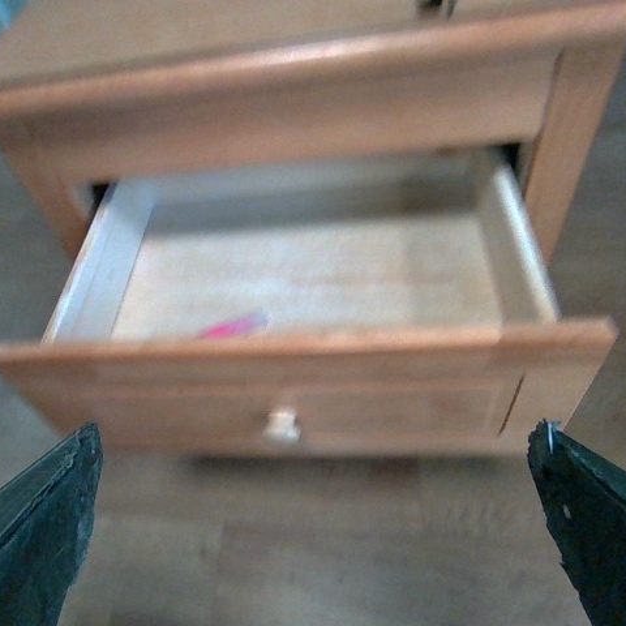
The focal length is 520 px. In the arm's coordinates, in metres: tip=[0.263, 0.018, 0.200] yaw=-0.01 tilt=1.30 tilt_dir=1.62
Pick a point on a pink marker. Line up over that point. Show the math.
Pink marker: pixel (231, 326)
Going straight down, the gripper lands: below the image
Offset right in the image: about -0.084 m
Offset up in the image: about 0.255 m
Image right, in the arm's axes = (cos(yaw), sin(yaw)) = (cos(-0.01), sin(-0.01)) = (1.000, -0.010)
Image up, in the arm's axes = (-sin(yaw), cos(yaw)) = (0.010, 1.000)
Move = offset right * image right + offset up * image up = -0.084 * (1.000, -0.010) + 0.255 * (0.010, 1.000) = (-0.081, 0.256) m
Target = tip + move = (0.263, 0.018) + (-0.081, 0.256) = (0.182, 0.274) m
Distance to move = sqrt((-0.081)^2 + 0.256^2) = 0.269 m
Lined up already (within 0.02 m)? 0.269 >= 0.02, so no
